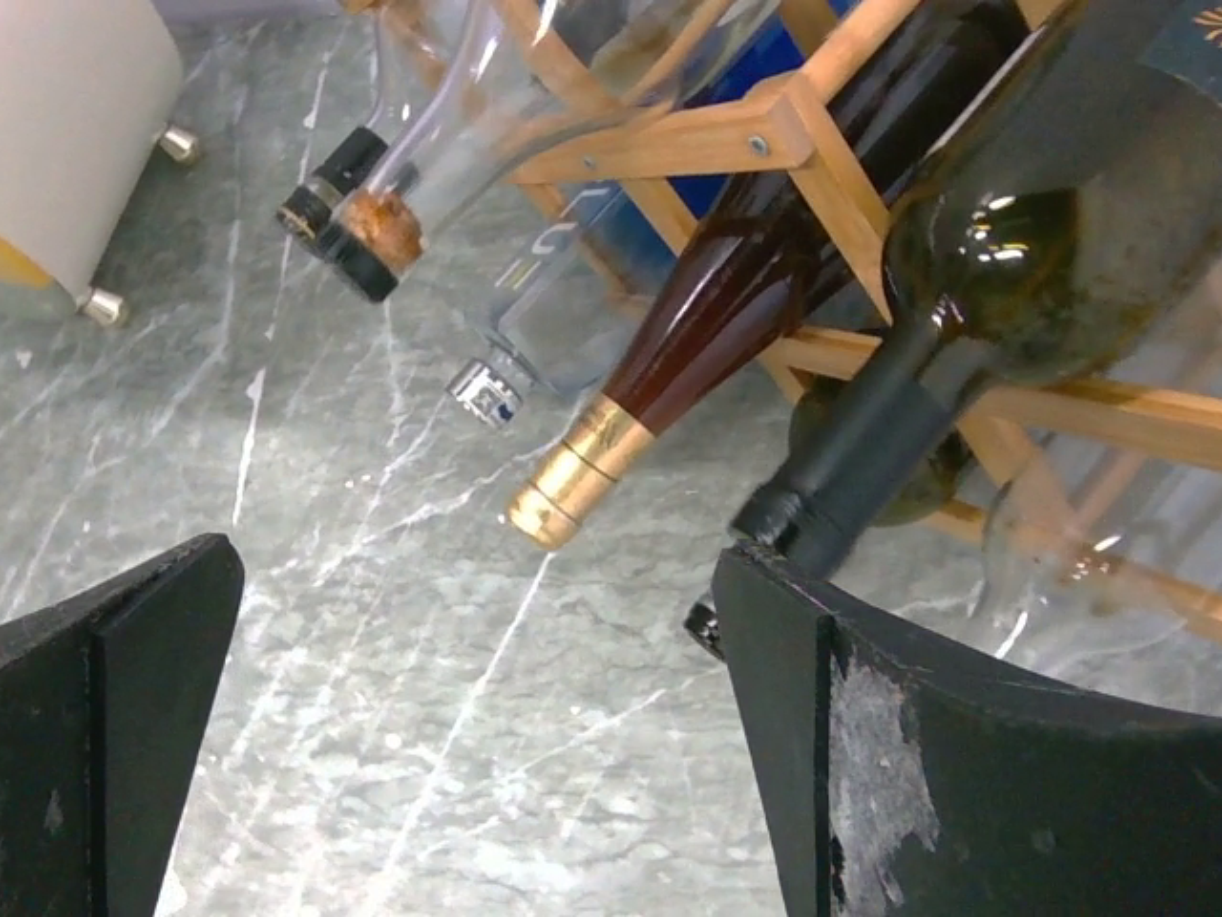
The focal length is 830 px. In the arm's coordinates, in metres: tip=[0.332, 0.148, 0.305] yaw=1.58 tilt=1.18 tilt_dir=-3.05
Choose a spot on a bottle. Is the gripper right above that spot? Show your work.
Bottle: pixel (1091, 186)
Where the gripper would land: (614, 661)
Offset right in the picture ≈ 0.139 m
Offset up in the picture ≈ 0.094 m
Picture right, in the arm's axes = (cos(yaw), sin(yaw)) = (cos(1.58), sin(1.58)) = (-0.009, 1.000)
Picture up, in the arm's axes = (-sin(yaw), cos(yaw)) = (-1.000, -0.009)
Move = offset right · picture right + offset up · picture up = 0.139 · (-0.009, 1.000) + 0.094 · (-1.000, -0.009) = (-0.095, 0.138) m
New position = tip + move = (0.332, 0.148) + (-0.095, 0.138) = (0.237, 0.286) m
Distance to move = √((-0.095)² + 0.138²) = 0.168 m
Lined up (within 0.02 m)? 0.168 ≥ 0.02, so no
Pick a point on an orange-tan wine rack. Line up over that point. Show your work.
Orange-tan wine rack: pixel (764, 132)
Where the gripper would land: (614, 661)
Offset right in the picture ≈ 0.068 m
Offset up in the picture ≈ 0.131 m
Picture right, in the arm's axes = (cos(yaw), sin(yaw)) = (cos(1.58), sin(1.58)) = (-0.009, 1.000)
Picture up, in the arm's axes = (-sin(yaw), cos(yaw)) = (-1.000, -0.009)
Move = offset right · picture right + offset up · picture up = 0.068 · (-0.009, 1.000) + 0.131 · (-1.000, -0.009) = (-0.132, 0.067) m
New position = tip + move = (0.332, 0.148) + (-0.132, 0.067) = (0.200, 0.215) m
Distance to move = √((-0.132)² + 0.067²) = 0.148 m
Lined up already (within 0.02 m)? 0.148 ≥ 0.02, so no
